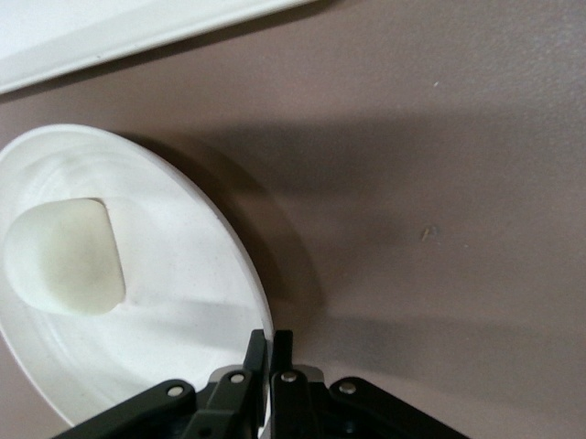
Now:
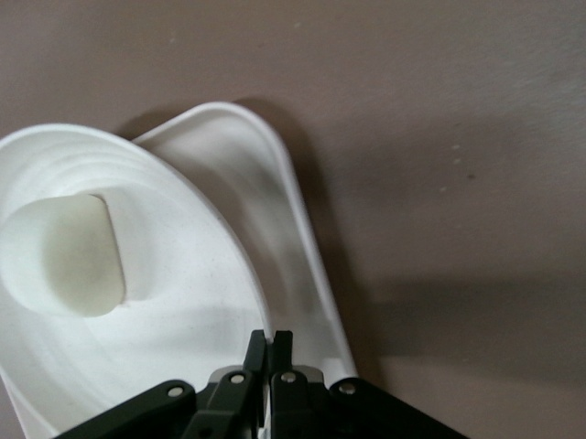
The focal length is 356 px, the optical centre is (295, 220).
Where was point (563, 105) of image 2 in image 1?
out of view
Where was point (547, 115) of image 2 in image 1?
out of view
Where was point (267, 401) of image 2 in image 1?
moved
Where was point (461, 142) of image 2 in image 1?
out of view
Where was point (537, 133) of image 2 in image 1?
out of view
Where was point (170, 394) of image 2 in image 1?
on the gripper
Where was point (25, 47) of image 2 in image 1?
out of view
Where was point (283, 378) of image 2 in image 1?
on the gripper
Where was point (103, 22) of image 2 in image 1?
out of view
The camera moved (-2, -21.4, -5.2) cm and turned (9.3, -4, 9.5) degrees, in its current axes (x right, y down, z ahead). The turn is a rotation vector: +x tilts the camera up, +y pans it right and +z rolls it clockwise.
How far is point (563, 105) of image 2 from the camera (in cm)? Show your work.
In image 1: out of view, so can't triangulate
Depth: about 11.2 cm
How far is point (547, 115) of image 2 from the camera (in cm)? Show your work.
In image 1: out of view, so can't triangulate
Depth: about 11.4 cm
